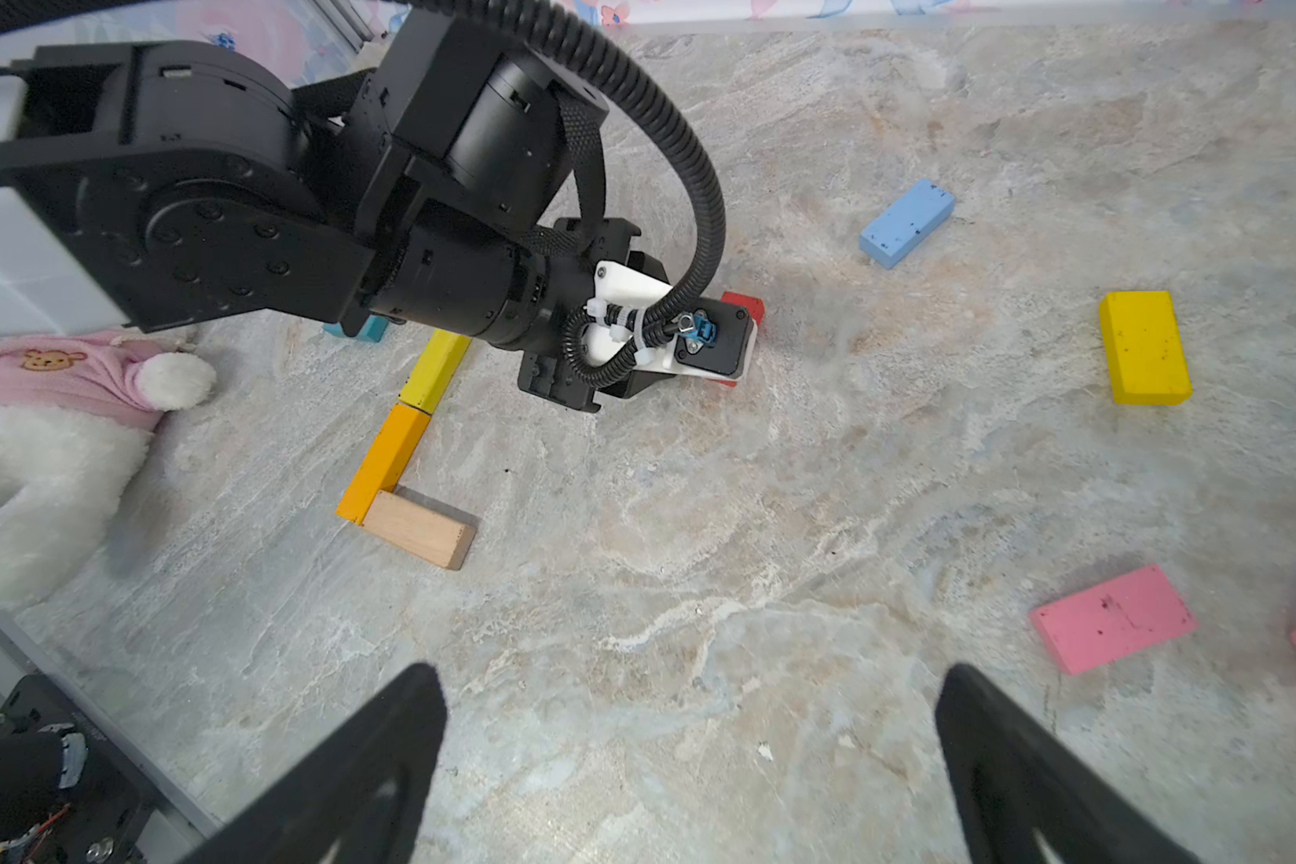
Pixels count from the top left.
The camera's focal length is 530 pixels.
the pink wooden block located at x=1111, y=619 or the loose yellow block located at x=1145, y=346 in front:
the pink wooden block
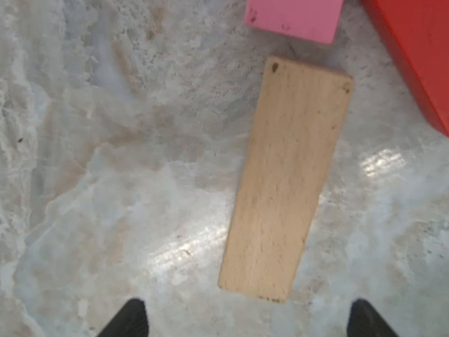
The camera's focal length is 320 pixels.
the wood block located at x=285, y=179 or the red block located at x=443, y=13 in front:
the red block
